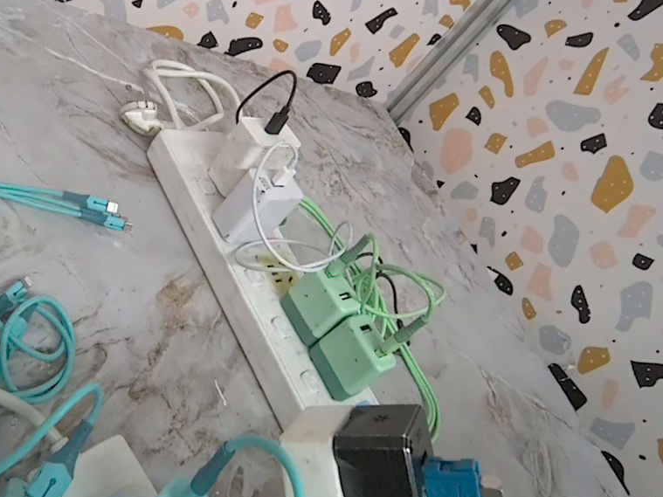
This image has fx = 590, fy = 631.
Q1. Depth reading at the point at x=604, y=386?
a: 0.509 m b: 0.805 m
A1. b

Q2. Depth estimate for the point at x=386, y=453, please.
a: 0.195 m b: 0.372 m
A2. a

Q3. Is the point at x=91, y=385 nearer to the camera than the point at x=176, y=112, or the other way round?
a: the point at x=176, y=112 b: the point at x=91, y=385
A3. b

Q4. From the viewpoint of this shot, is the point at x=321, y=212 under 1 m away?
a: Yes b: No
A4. a

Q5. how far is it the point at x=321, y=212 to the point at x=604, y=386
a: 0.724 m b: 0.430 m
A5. b

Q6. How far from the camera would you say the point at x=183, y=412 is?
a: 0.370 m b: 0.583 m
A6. a

